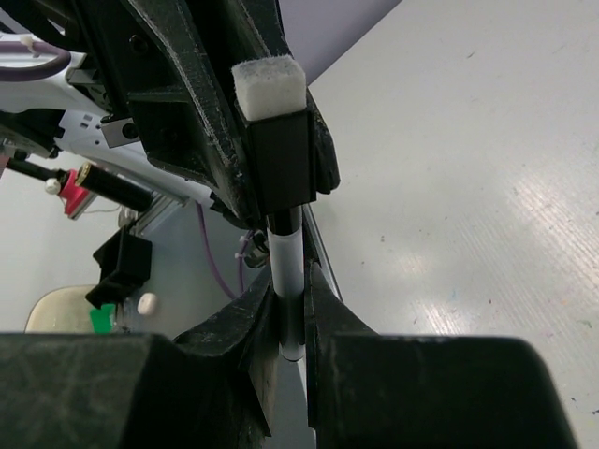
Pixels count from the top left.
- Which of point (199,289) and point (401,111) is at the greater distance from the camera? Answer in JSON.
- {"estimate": "point (199,289)"}
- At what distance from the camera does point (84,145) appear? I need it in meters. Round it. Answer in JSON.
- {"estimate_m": 0.42}
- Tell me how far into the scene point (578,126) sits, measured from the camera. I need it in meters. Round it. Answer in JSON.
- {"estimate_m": 0.38}
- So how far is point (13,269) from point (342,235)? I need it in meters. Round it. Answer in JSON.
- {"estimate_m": 2.40}
